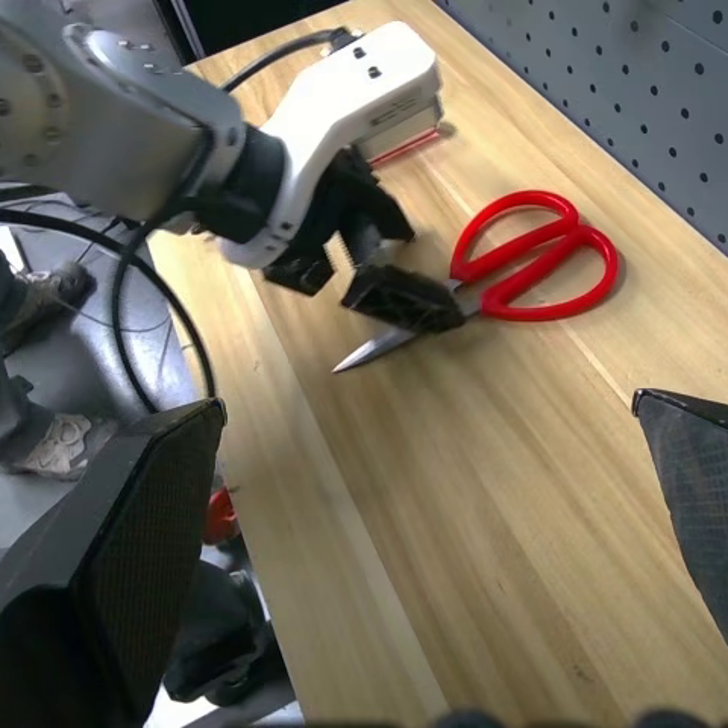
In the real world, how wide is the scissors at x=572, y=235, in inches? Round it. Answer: 4 inches
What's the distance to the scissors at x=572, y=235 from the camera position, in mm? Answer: 333 millimetres
